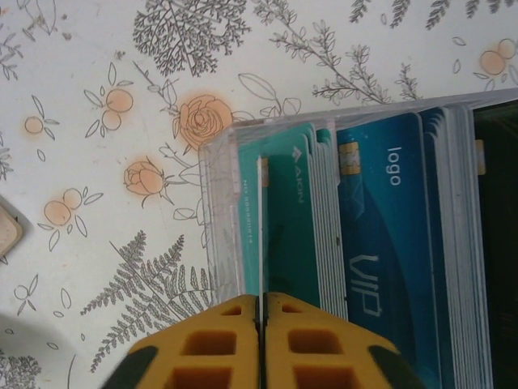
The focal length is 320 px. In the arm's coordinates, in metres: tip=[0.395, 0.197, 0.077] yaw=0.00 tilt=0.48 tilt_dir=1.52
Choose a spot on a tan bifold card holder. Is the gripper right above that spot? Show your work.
Tan bifold card holder: at (10, 228)
Where the gripper would land: (259, 285)
Gap right in the image ≈ -0.118 m
Gap up in the image ≈ 0.020 m
Image right, in the arm's axes = (cos(yaw), sin(yaw)) = (cos(0.00), sin(0.00)) = (1.000, 0.000)
Image up, in the arm's axes = (-sin(yaw), cos(yaw)) = (0.000, 1.000)
Move = gap right · image right + gap up · image up = -0.118 · (1.000, 0.000) + 0.020 · (0.000, 1.000) = (-0.118, 0.020) m
Target = tip + move = (0.395, 0.197) + (-0.118, 0.020) = (0.277, 0.217) m
Length of the move = √((-0.118)² + 0.020²) = 0.120 m
Lined up (within 0.02 m)? 0.120 ≥ 0.02, so no
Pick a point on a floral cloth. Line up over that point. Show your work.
Floral cloth: at (116, 87)
Where the gripper would land: (259, 285)
Gap right in the image ≈ -0.068 m
Gap up in the image ≈ 0.087 m
Image right, in the arm's axes = (cos(yaw), sin(yaw)) = (cos(0.00), sin(0.00)) = (1.000, 0.000)
Image up, in the arm's axes = (-sin(yaw), cos(yaw)) = (0.000, 1.000)
Move = gap right · image right + gap up · image up = -0.068 · (1.000, 0.000) + 0.087 · (0.000, 1.000) = (-0.068, 0.087) m
Target = tip + move = (0.395, 0.197) + (-0.068, 0.087) = (0.327, 0.284) m
Length of the move = √((-0.068)² + 0.087²) = 0.110 m
Lined up to begin with (within 0.02 m)? 0.110 ≥ 0.02, so no
